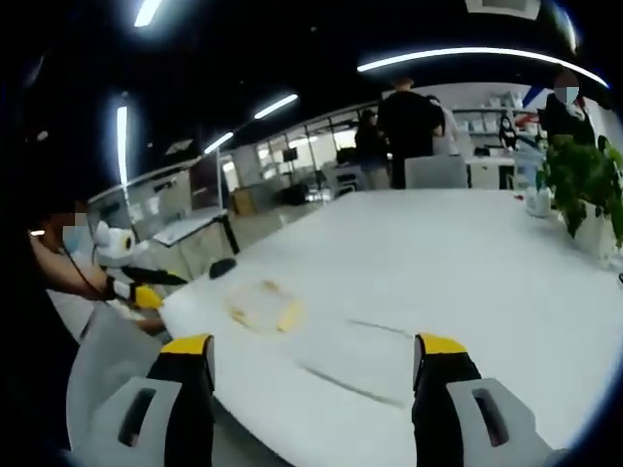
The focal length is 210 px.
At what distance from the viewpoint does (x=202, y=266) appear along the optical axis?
38.90 inches

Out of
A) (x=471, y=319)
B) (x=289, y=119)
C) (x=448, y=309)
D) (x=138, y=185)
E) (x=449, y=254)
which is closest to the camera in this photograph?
(x=471, y=319)

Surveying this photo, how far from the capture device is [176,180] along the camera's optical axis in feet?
14.37

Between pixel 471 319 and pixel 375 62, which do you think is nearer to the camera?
pixel 471 319

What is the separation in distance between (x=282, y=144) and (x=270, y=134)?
1.554 ft

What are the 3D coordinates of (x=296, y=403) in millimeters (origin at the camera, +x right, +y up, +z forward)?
(-18, -204, 193)

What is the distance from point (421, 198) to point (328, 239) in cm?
53.2

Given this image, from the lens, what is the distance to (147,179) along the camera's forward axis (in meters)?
3.85

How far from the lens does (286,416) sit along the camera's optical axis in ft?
0.58

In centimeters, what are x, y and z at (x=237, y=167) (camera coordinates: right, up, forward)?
(-193.9, 173.7, 513.6)

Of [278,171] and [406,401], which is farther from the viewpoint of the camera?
[278,171]

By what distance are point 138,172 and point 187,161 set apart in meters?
1.35

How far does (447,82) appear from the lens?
123.89 inches

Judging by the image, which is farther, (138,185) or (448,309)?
(138,185)

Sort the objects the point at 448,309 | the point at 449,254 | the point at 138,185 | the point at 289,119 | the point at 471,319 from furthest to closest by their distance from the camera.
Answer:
the point at 289,119 → the point at 138,185 → the point at 449,254 → the point at 448,309 → the point at 471,319

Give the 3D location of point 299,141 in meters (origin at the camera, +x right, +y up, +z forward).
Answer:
(-0.315, 2.410, 5.176)

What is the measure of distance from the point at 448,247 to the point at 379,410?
0.41m

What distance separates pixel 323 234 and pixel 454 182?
3.643ft

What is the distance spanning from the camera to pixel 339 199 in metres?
1.19

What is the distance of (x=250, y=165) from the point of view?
522.7cm

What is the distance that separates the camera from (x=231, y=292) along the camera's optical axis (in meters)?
0.48

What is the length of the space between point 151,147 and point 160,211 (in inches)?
62.21

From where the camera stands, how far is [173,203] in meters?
4.36
